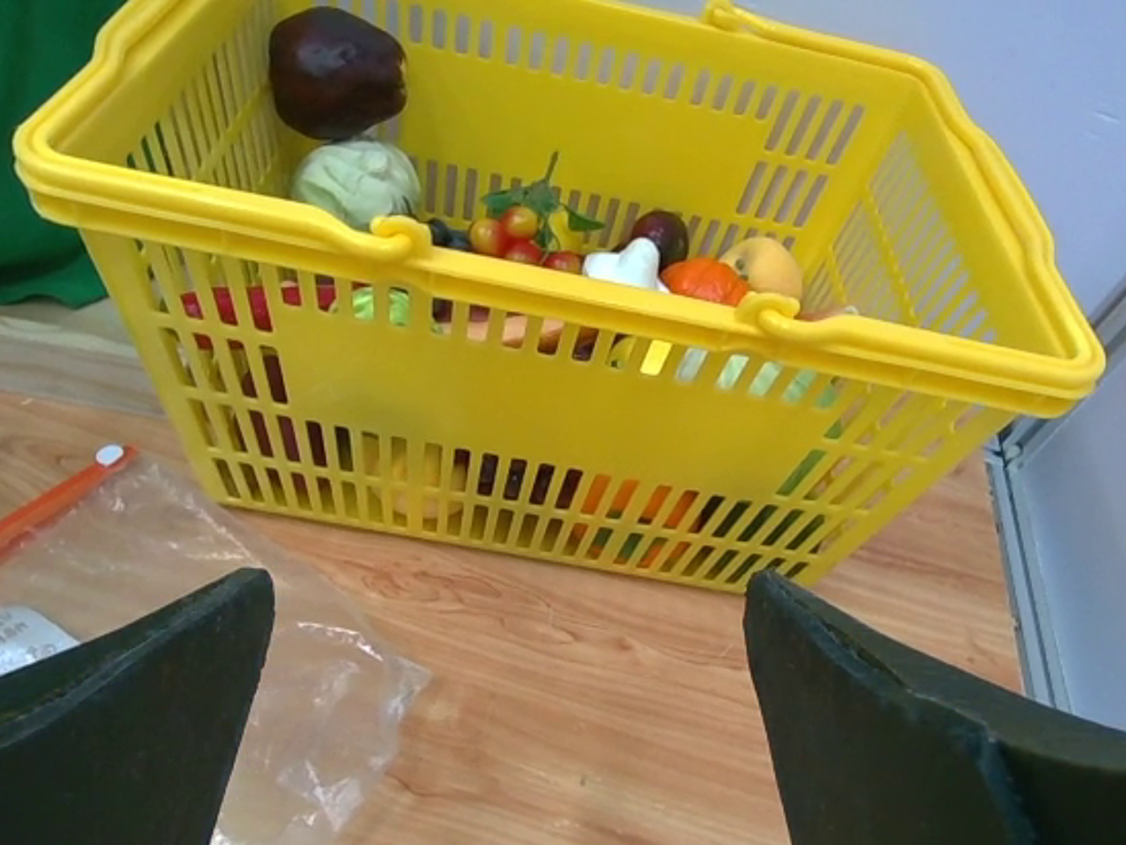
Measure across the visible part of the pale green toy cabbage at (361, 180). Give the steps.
Actual size: about 7.4 cm
Opposite edges: (308, 155), (415, 207)
Size in pixels = sqrt((415 - 308)^2 + (207 - 155)^2) = 119 px
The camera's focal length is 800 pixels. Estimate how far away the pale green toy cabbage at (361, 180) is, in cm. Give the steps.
Depth = focal length * actual size / size in pixels = 800 * 7.4 / 119 = 49.7 cm
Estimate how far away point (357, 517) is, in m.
0.48
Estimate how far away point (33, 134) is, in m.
0.29
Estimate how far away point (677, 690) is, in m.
0.47
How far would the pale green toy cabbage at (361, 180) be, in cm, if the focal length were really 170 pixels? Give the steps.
Depth = focal length * actual size / size in pixels = 170 * 7.4 / 119 = 10.6 cm
